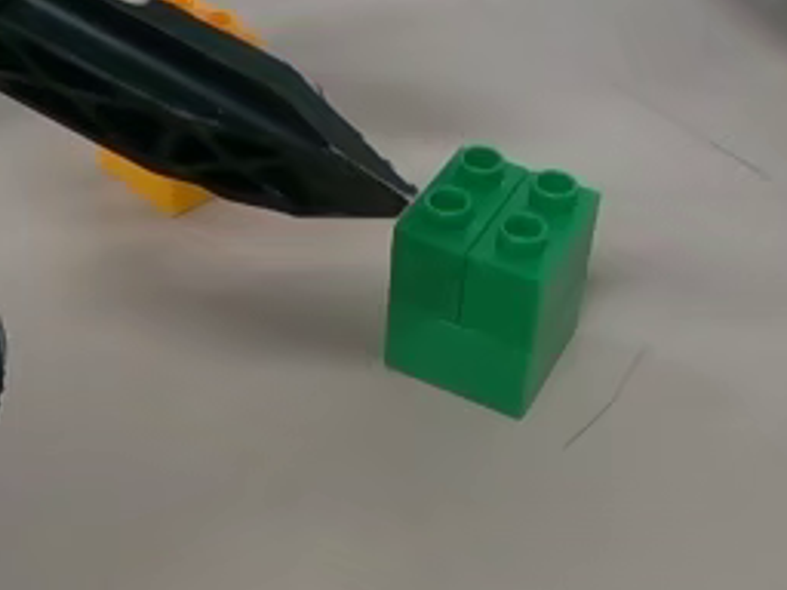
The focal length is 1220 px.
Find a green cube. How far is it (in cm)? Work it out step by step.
Position in the image: (490, 247)
Edges: (449, 388), (522, 169)
Apparent span = √((522 - 449)² + (388 - 169)²) = 231 px
Real span ≈ 4.5 cm
Depth = focal length × real span / apparent span = 1220 × 4.5 / 231 = 23.8 cm
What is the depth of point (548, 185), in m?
0.23
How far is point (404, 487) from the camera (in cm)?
22.1
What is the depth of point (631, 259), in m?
0.27
